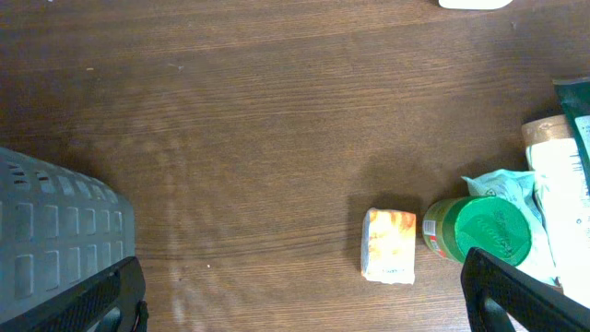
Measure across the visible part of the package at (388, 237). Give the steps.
Physical span ≈ 7.6 cm
Edge pixels: (387, 283), (389, 210)
Apparent span = √((389 − 387)² + (283 − 210)²) = 73 px
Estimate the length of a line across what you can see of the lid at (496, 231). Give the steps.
Physical span ≈ 6.5 cm
Edge pixels: (454, 231), (530, 231)
Apparent span = 530 − 454 = 76 px
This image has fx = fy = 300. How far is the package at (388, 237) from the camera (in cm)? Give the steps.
Distance from the camera = focal length × physical span / apparent span = 300 × 7.6 / 73 = 31.2 cm
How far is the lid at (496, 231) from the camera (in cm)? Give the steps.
Distance from the camera = focal length × physical span / apparent span = 300 × 6.5 / 76 = 25.7 cm
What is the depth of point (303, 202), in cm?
36.0
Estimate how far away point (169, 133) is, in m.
0.383
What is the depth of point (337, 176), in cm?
36.3
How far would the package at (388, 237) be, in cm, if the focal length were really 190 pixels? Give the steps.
Distance from the camera = focal length × physical span / apparent span = 190 × 7.6 / 73 = 19.8 cm
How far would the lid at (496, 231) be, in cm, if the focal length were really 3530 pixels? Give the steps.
Distance from the camera = focal length × physical span / apparent span = 3530 × 6.5 / 76 = 301.9 cm
